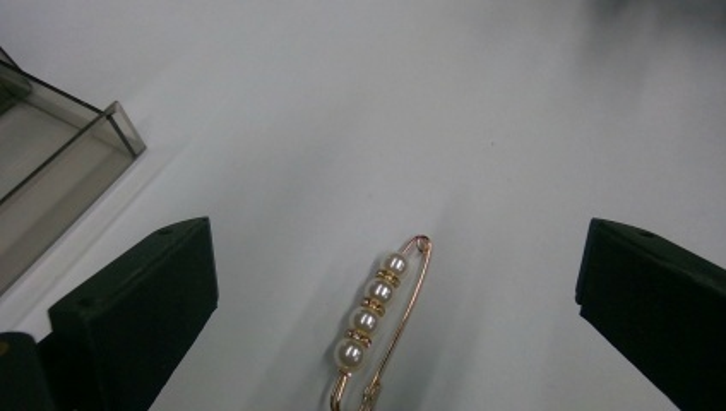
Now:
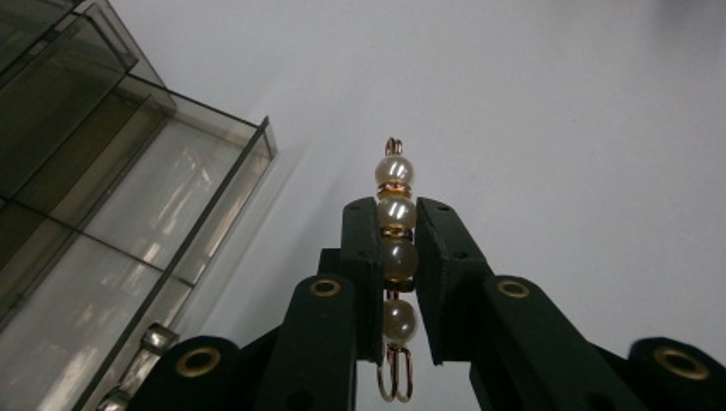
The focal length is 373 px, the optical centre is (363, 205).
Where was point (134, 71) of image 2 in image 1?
out of view
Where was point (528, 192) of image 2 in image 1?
[432, 218]
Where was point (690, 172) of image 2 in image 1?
[610, 209]
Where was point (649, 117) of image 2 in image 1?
[572, 148]
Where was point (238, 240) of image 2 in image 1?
[70, 249]
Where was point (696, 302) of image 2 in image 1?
[606, 356]
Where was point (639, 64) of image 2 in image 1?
[566, 94]
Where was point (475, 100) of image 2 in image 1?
[387, 113]
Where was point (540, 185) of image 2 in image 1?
[446, 211]
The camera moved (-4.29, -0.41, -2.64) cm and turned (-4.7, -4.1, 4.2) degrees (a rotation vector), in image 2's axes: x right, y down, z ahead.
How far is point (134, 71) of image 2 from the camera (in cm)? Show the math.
Same point in image 1: out of view, so can't triangulate
Depth ≈ 17.1 cm
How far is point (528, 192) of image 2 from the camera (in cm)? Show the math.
Same point in image 1: (432, 218)
Lens distortion: small
With the camera's turn undone = (432, 218) rotated by (4.7, 4.1, -4.2) degrees = (460, 181)
Disparity in x = 460 − 528 = -68 px
Pixels from centre = 460 − 363 = 97 px
Depth = (focal length × move right − pixels from centre × move ahead) ÷ disparity = (373 × (-4.29) − 97 × (-2.64)) ÷ (-68) = (-1600.17 − (-256.08)) ÷ (-68) = -1344.09 ÷ (-68) = 19.8 cm
